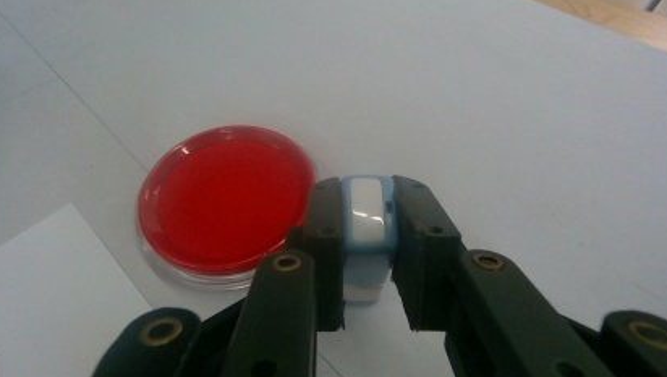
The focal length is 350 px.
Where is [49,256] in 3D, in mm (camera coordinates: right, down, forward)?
(-121, 29, 148)

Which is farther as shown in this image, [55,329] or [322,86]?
[322,86]

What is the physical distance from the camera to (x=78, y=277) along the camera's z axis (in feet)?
0.470

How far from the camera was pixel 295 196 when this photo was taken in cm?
15.2

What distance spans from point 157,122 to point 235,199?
0.082m

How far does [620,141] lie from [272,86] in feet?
0.644

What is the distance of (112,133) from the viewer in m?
0.189

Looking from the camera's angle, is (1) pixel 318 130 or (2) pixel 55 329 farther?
(1) pixel 318 130

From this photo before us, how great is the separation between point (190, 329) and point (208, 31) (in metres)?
0.239

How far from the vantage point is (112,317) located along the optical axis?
13.4 cm

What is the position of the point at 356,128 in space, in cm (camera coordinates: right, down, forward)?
(1.3, -3.3, 19.2)

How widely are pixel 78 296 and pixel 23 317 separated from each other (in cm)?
1.9

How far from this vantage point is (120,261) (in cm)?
14.8

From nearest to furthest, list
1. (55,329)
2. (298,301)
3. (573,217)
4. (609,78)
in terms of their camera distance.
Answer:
(298,301) < (55,329) < (573,217) < (609,78)

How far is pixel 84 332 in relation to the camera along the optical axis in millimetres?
131

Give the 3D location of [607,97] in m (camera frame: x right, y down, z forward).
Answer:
(0.163, -0.054, 0.207)

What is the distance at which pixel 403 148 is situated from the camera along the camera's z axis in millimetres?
184

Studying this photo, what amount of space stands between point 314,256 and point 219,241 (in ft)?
0.248

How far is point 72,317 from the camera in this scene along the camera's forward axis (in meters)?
0.134

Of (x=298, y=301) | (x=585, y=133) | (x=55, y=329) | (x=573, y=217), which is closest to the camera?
(x=298, y=301)

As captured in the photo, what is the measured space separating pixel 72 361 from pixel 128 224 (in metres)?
0.056

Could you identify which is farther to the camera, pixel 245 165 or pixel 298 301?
pixel 245 165

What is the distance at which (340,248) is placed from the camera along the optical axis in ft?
0.250
